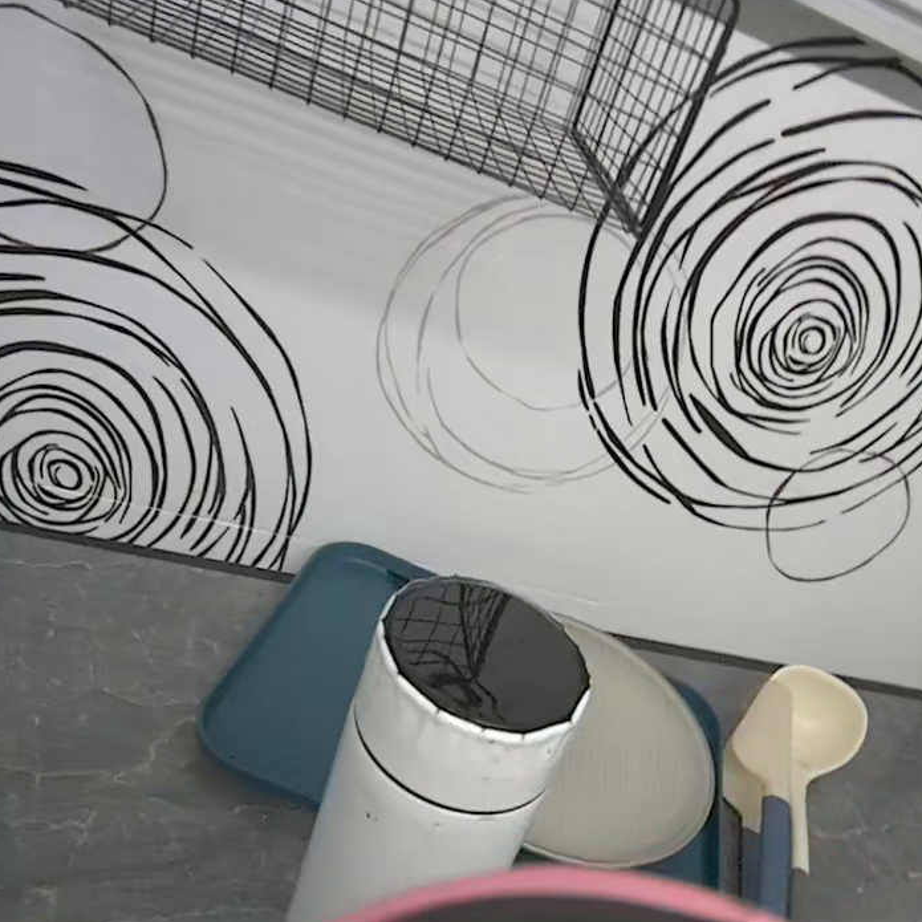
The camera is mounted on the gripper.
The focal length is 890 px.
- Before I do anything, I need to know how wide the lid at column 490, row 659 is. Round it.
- Approx. 6 cm.
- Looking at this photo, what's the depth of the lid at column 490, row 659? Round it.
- Approx. 25 cm.
